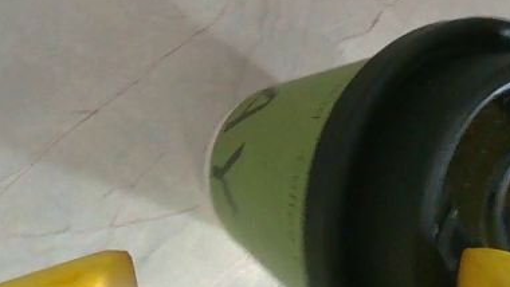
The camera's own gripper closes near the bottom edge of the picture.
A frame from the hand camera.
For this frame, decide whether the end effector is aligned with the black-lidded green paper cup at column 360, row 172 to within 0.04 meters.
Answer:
Yes
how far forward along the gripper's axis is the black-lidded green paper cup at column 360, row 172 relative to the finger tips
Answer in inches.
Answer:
0.5 inches
